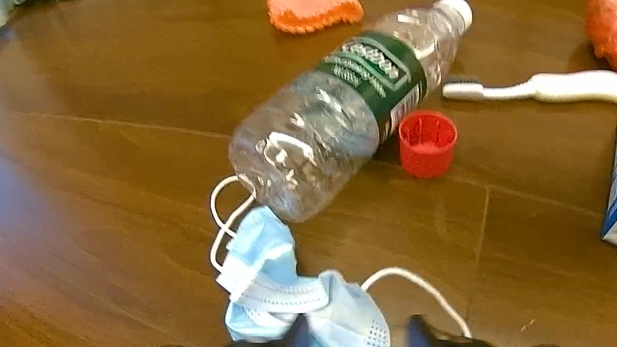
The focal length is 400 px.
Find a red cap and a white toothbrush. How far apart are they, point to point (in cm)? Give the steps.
Red cap: at (428, 134), depth ≈ 24.4 cm
White toothbrush: at (596, 84), depth ≈ 27.2 cm
Offset in the image plane ≈ 16.7 cm
Depth offset = 27.2 − 24.4 = 2.8 cm
Straight-line distance = √(offset in the image plane² + depth offset²) = √(16.7² + 2.8²) = 16.9 cm
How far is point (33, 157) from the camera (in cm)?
29.9
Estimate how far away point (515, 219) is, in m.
0.226
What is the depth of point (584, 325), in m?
0.190
